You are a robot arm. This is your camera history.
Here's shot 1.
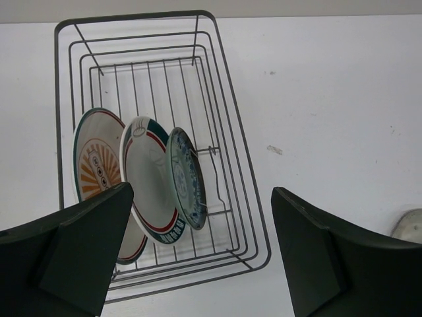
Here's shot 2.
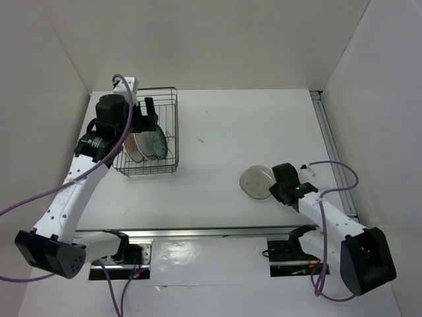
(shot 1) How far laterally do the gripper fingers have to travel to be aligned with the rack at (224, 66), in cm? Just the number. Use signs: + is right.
3.0
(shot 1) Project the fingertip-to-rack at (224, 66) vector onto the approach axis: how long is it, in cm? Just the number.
40.1
